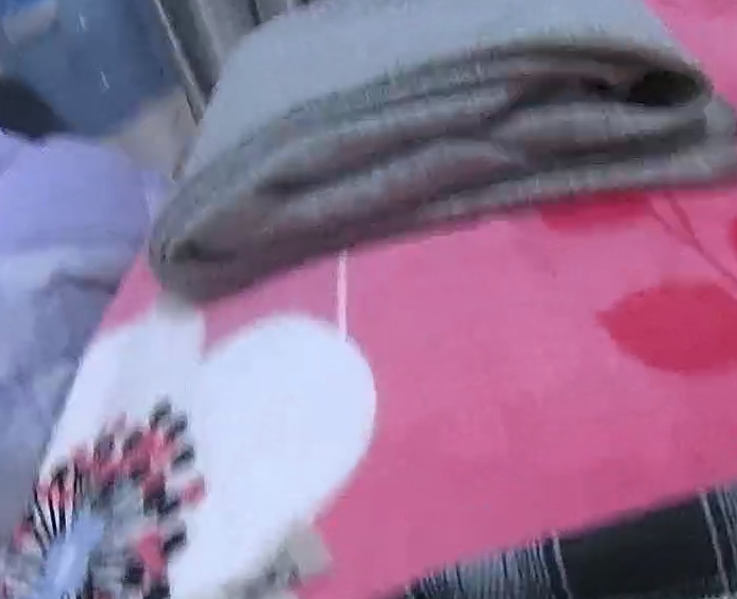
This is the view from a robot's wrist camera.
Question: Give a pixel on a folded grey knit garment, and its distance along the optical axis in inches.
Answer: (453, 105), 11.6 inches

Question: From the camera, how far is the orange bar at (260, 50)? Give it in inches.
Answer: I can't see the orange bar here.

